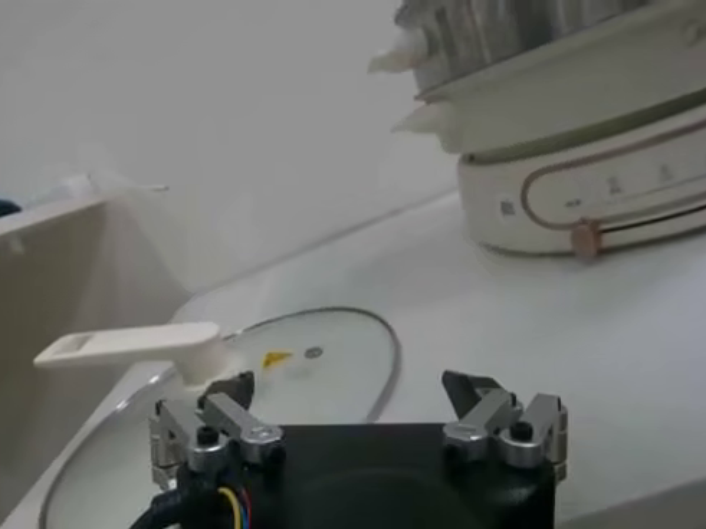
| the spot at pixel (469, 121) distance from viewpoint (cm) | 37.3 |
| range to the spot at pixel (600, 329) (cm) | 28.5 |
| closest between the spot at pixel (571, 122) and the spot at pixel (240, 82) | spot at pixel (571, 122) |
